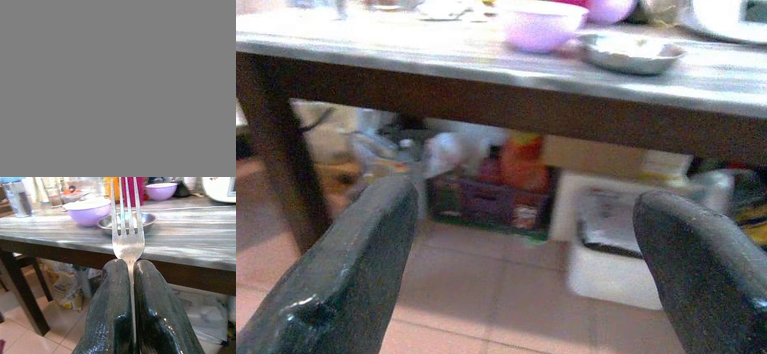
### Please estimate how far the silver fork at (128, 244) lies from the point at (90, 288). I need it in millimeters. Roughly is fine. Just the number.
1091

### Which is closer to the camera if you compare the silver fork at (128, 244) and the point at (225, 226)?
silver fork at (128, 244)

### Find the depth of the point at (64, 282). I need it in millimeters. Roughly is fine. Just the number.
1066

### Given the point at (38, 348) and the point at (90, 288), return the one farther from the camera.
point at (90, 288)

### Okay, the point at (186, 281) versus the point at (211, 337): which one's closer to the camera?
point at (186, 281)

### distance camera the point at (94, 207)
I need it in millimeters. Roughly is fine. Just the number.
446

